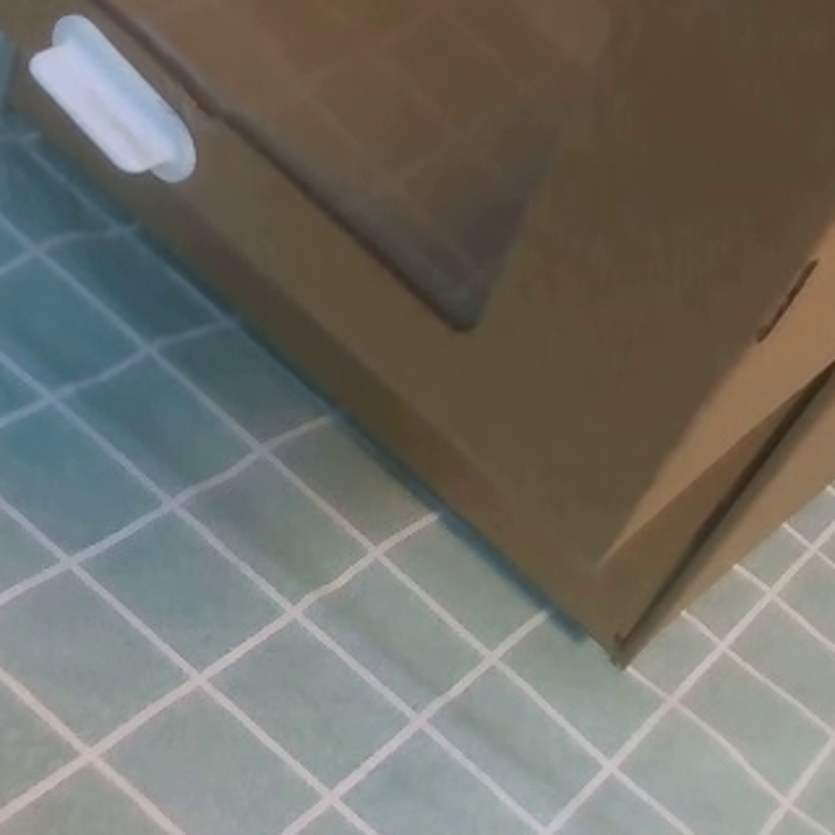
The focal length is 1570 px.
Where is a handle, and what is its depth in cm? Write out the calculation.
Pixel: (108, 103)
Edges: (50, 37), (181, 178)
Size in the image = √((181 - 50)² + (178 - 37)²) = 192 px
Real size ≈ 3.5 cm
Depth = focal length · real size / size in the image = 1570 · 3.5 / 192 = 28.6 cm
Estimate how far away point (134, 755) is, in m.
0.39
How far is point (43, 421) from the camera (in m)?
0.45
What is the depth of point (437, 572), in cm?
48.2
